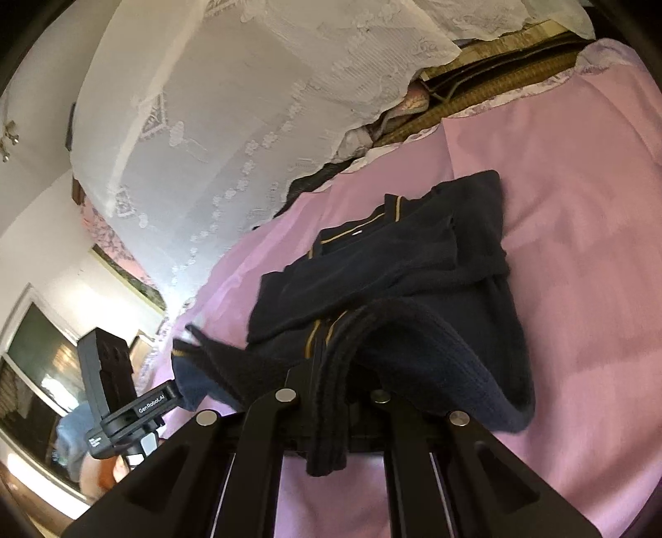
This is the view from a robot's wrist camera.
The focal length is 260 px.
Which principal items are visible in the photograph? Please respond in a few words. Dark garment, pink sheet, white lace fabric, black grippers, window
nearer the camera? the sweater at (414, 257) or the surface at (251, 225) sweater at (414, 257)
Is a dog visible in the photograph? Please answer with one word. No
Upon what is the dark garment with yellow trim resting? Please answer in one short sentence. The dark garment is resting on a pink sheet.
